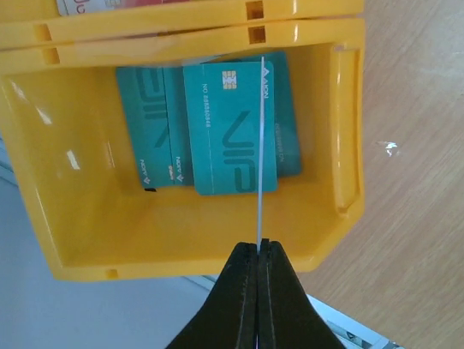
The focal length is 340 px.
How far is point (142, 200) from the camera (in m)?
0.229
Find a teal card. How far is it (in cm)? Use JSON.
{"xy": [141, 87], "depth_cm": 21.3}
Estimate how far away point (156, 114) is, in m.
0.218
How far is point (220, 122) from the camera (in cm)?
20.8
